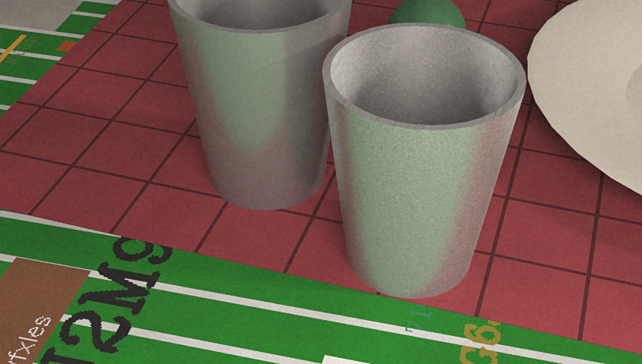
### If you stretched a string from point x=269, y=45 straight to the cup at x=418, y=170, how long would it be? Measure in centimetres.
It's about 7.7 centimeters.

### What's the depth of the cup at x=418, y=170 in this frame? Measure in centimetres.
I'd estimate 32.7 centimeters.

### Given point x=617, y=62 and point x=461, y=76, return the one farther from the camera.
Point x=617, y=62 is further away.

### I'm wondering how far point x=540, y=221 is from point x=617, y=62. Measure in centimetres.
approx 13.9 centimeters

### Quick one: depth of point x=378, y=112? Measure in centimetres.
The depth is 38.4 centimeters.

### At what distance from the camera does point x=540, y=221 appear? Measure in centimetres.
Looks like 41.5 centimeters.

